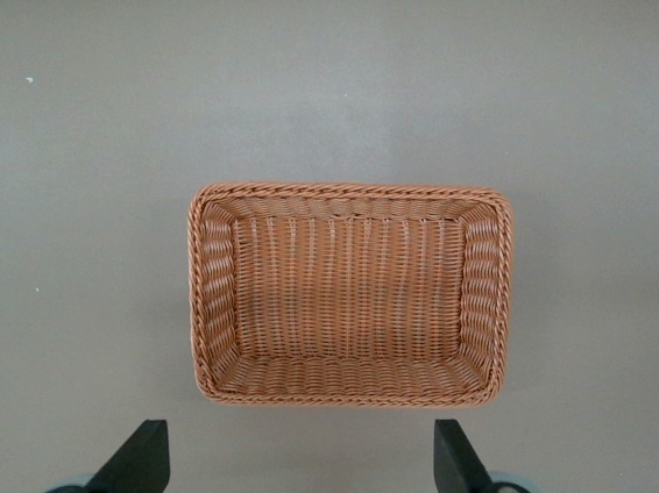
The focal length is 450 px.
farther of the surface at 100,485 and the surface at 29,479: The surface at 29,479
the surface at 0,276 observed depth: 540 millimetres
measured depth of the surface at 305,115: 522 millimetres
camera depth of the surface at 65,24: 509 millimetres
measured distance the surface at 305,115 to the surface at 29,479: 579 millimetres
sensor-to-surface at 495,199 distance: 473 millimetres
